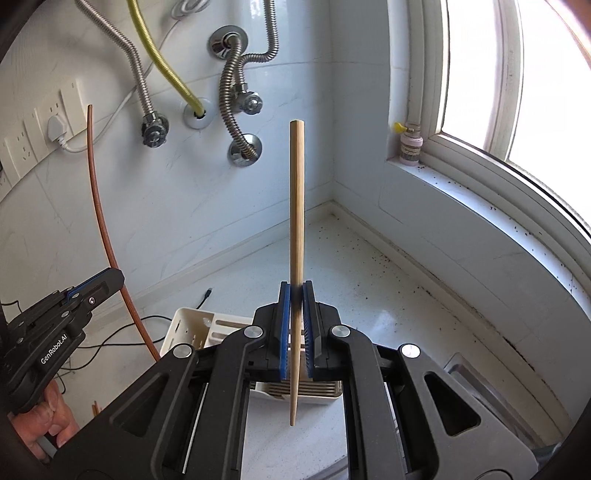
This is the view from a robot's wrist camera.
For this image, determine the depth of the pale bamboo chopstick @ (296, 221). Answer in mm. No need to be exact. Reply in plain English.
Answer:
Estimated at 117mm.
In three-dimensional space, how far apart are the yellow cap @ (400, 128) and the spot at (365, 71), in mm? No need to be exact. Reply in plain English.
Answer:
My estimate is 125mm.
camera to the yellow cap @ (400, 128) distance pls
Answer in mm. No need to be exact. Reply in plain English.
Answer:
The yellow cap @ (400, 128) sits about 338mm away.
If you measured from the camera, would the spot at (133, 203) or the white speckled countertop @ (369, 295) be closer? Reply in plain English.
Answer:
That's the spot at (133, 203).
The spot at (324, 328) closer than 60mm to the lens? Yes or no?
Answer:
No.
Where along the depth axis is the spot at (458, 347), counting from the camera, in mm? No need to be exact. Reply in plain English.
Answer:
About 305mm from the camera.
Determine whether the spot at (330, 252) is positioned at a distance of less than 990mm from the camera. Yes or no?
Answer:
Yes.
